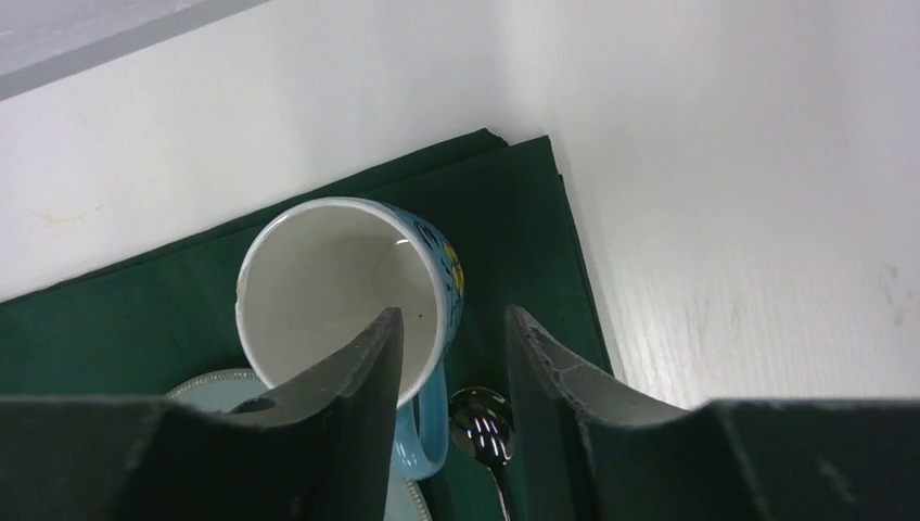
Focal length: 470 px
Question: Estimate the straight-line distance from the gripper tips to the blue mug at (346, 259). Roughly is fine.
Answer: around 105 mm

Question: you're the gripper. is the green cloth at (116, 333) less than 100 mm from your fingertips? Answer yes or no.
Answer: no

